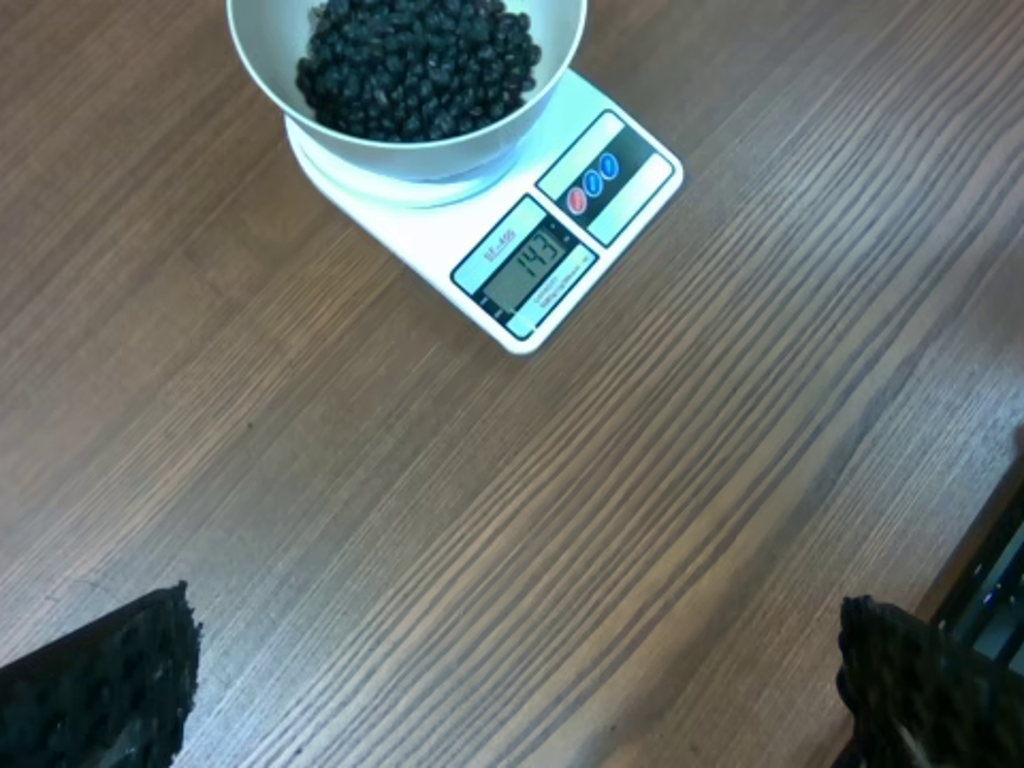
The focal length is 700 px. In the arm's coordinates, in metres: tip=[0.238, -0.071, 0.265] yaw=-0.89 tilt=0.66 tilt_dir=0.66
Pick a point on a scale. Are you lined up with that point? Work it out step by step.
Scale: at (532, 261)
Going straight down, the gripper lands at: (522, 554)
Gap right in the image ≈ 0.004 m
Gap up in the image ≈ 0.159 m
Image right, in the arm's axes = (cos(yaw), sin(yaw)) = (cos(-0.89), sin(-0.89)) = (0.629, -0.777)
Image up, in the arm's axes = (-sin(yaw), cos(yaw)) = (0.777, 0.629)
Move = gap right × image right + gap up × image up = 0.004 × (0.629, -0.777) + 0.159 × (0.777, 0.629) = (0.126, 0.097) m
Target = tip + move = (0.238, -0.071) + (0.126, 0.097) = (0.364, 0.026) m
Length of the move = √(0.126² + 0.097²) = 0.159 m
Lined up (within 0.02 m)? 0.159 ≥ 0.02, so no
